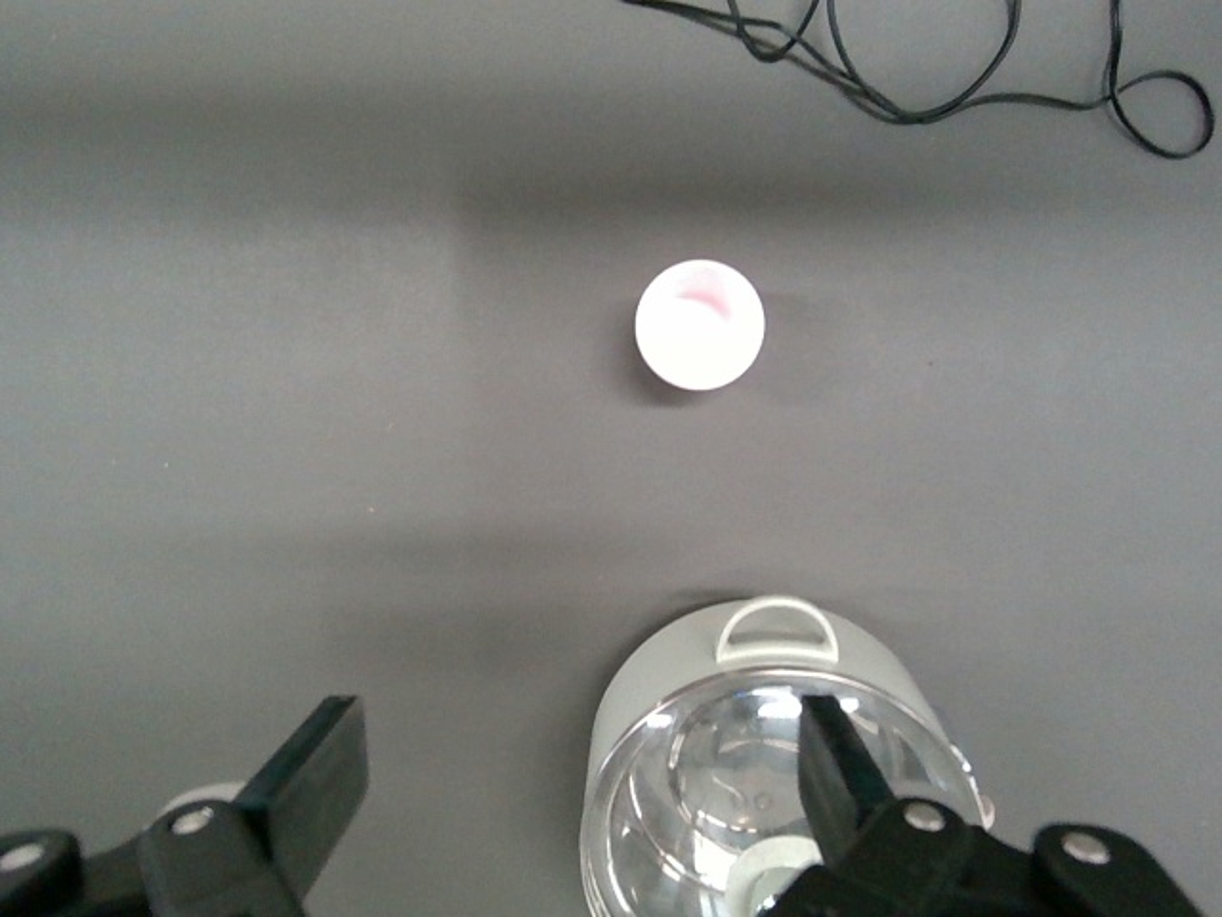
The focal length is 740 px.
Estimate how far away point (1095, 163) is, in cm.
50.0
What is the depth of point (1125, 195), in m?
0.502
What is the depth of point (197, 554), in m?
0.574
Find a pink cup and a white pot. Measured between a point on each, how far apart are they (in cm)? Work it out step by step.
Pink cup: at (701, 321), depth ≈ 52.3 cm
White pot: at (764, 767), depth ≈ 54.9 cm
Difference across the image ≈ 33.0 cm
Depth difference = 54.9 − 52.3 = 2.6 cm
Distance = √(difference across the image² + depth difference²) = √(33.0² + 2.6²) = 33.1 cm
